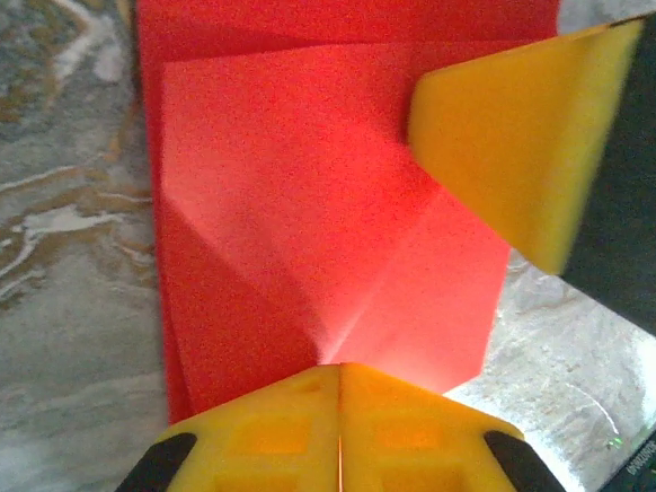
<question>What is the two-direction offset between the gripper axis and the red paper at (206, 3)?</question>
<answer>Left 1.9 cm, then up 7.3 cm</answer>
